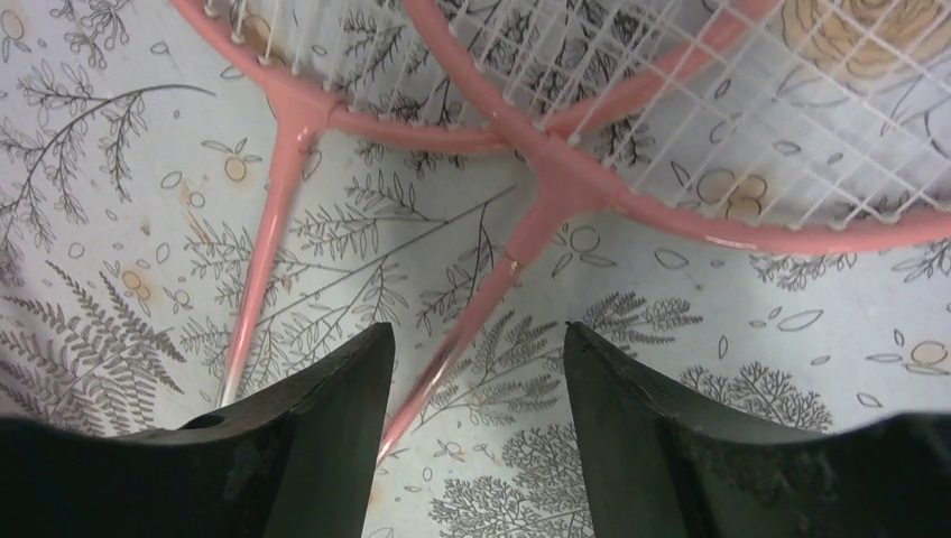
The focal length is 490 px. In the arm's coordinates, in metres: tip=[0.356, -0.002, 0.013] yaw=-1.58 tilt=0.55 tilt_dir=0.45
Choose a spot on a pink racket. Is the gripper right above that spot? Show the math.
Pink racket: at (797, 167)
Going straight down, the gripper lands at: (485, 320)
Offset right in the picture ≈ 0.080 m
Offset up in the picture ≈ 0.052 m
Picture right, in the arm's axes = (cos(yaw), sin(yaw)) = (cos(-1.58), sin(-1.58)) = (-0.009, -1.000)
Picture up, in the arm's axes = (-sin(yaw), cos(yaw)) = (1.000, -0.009)
Move = offset right × picture right + offset up × picture up = 0.080 × (-0.009, -1.000) + 0.052 × (1.000, -0.009) = (0.051, -0.080) m
New position = tip + move = (0.356, -0.002) + (0.051, -0.080) = (0.407, -0.082) m
Length of the move = √(0.051² + (-0.080)²) = 0.095 m
Lined up (within 0.02 m)? 0.095 ≥ 0.02, so no
